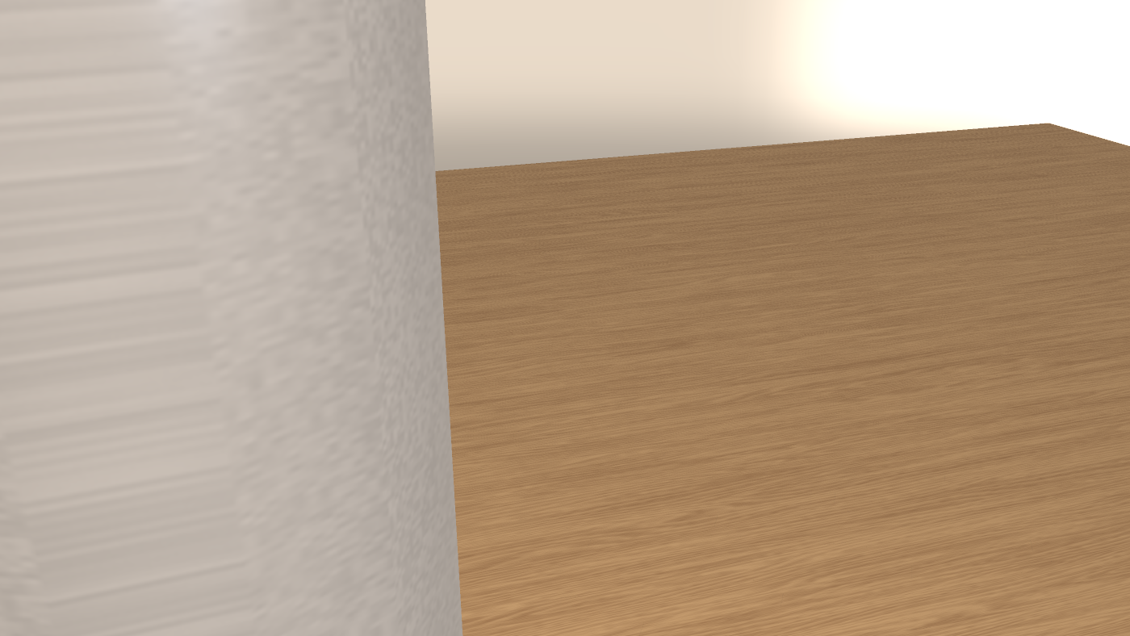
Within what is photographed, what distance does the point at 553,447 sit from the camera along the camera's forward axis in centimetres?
245.3

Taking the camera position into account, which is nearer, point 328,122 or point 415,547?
point 328,122

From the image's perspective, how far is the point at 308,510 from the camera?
0.376 ft

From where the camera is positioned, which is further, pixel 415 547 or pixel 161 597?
pixel 415 547

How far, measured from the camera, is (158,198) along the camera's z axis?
9.4 cm

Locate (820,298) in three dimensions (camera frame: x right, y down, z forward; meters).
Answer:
(0.776, -0.060, 3.321)

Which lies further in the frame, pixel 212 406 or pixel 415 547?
pixel 415 547

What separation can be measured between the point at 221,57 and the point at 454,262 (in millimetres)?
3542

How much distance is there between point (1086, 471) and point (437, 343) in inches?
99.40

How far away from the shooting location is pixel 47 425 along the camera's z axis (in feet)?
0.32

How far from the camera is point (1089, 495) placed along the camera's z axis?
2267 mm

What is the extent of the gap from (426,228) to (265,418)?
0.03 m

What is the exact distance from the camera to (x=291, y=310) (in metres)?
0.11

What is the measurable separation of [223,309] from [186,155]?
1.5 centimetres

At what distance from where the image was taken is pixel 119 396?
0.326ft

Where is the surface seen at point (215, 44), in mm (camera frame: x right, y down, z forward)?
(-30, -23, 93)

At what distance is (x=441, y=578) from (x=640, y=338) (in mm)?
2897

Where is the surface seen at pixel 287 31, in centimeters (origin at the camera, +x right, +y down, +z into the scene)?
(-2.5, -2.6, 9.7)

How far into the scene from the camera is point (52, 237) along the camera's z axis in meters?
0.09

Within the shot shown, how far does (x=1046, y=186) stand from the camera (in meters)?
4.51
